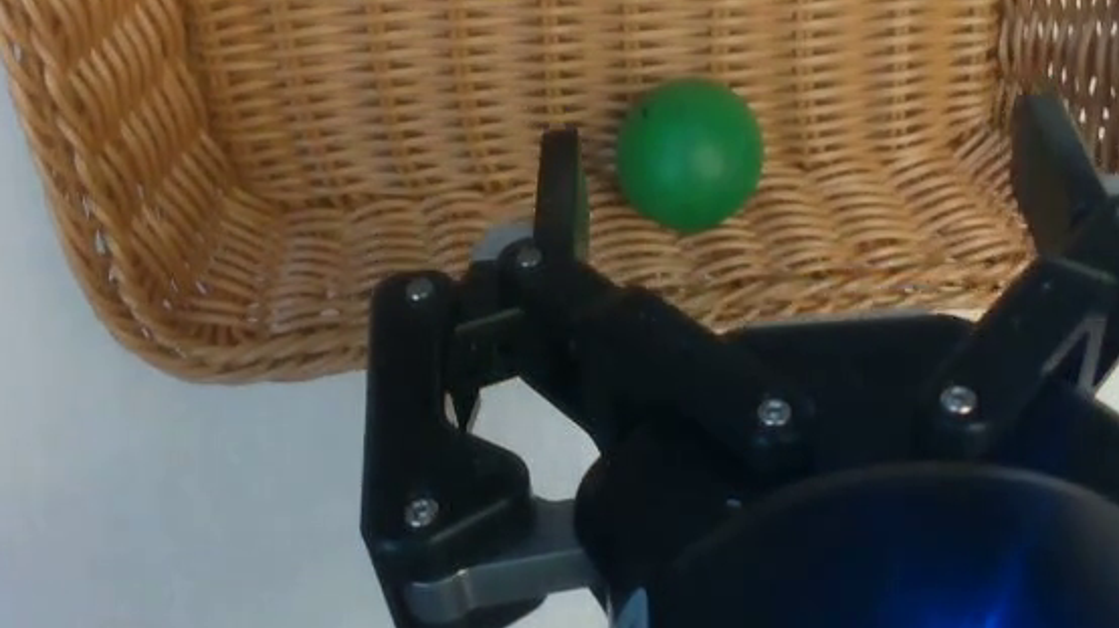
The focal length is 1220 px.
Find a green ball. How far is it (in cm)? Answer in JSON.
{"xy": [689, 138], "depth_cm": 35.6}
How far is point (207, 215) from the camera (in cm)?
36.3
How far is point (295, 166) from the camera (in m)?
0.376
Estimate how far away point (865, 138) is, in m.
0.395
